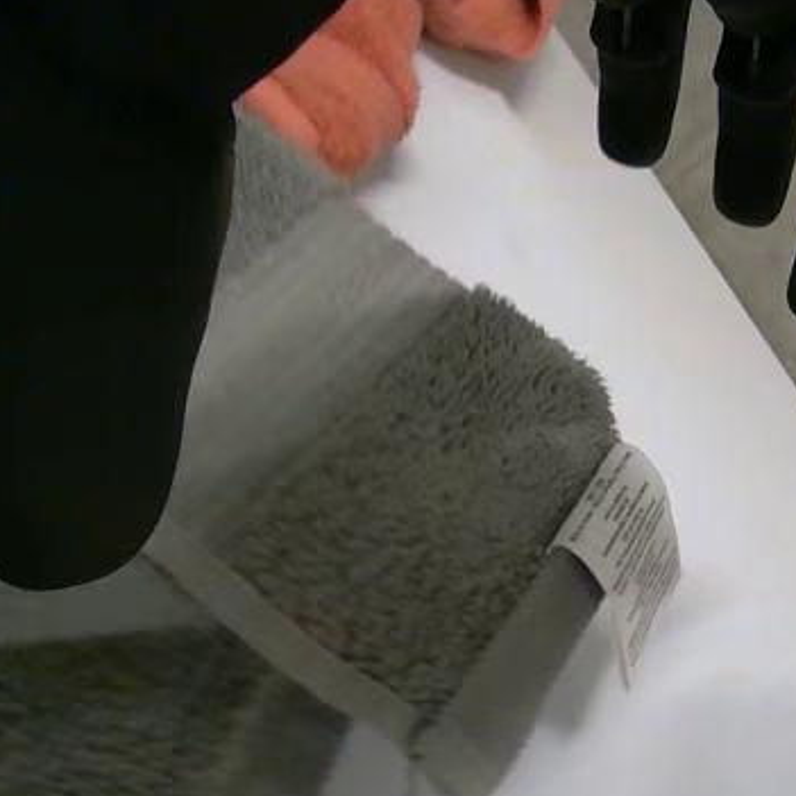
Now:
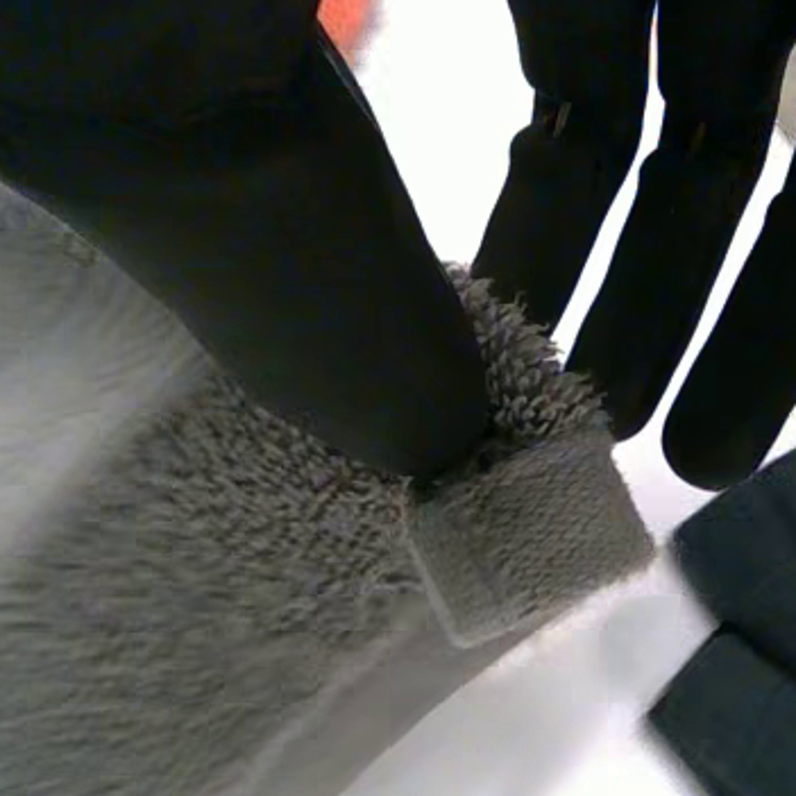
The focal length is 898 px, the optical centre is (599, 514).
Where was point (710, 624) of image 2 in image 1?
out of view
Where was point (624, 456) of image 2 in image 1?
out of view
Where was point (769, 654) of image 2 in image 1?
out of view
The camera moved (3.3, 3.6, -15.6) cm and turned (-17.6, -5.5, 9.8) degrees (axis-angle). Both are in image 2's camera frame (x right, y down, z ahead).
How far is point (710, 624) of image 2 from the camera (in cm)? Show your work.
Same point in image 1: out of view, so can't triangulate
Depth by eye ≈ 36.2 cm
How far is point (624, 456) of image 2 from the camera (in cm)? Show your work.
Same point in image 1: out of view, so can't triangulate
Depth by eye ≈ 38.9 cm
